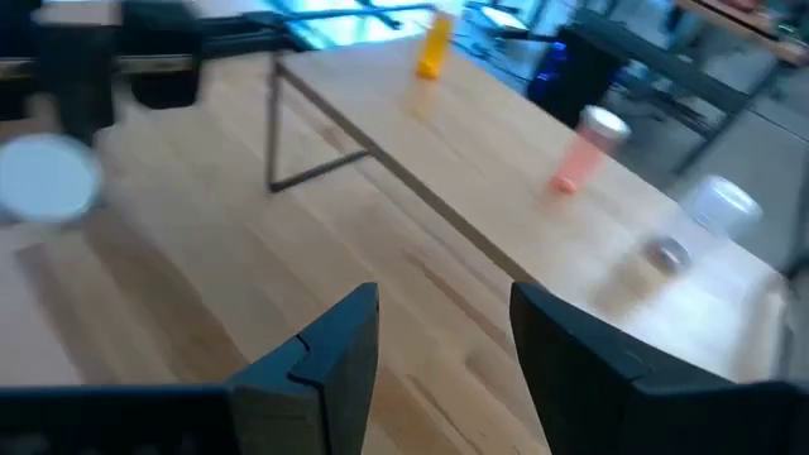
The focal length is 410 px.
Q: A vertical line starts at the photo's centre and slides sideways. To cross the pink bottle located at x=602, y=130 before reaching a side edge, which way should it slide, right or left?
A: right
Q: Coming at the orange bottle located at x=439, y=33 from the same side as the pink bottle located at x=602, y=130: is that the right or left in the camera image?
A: right
